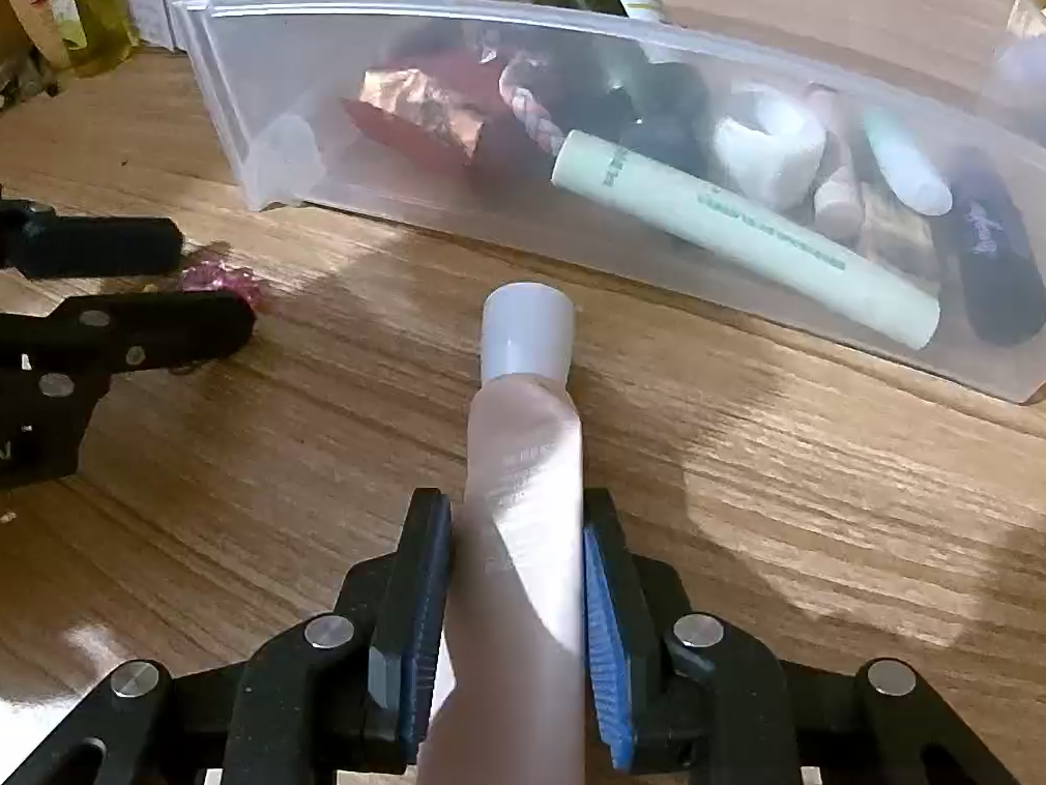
<question>Any idea how wide the white cap is?</question>
<answer>2 cm</answer>
<question>Estimate the camera's range to the pale tube at x=794, y=257.</question>
<answer>14 cm</answer>
<question>If you measured from the camera, would the white cap or the yellow bottle be closer?</question>
<answer>The white cap</answer>
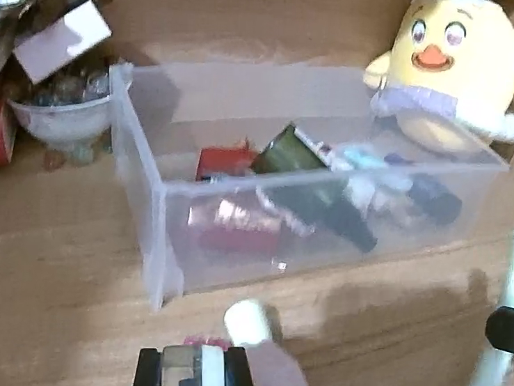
<question>Estimate the camera's range to the white cap at x=247, y=320.</question>
<answer>21 cm</answer>
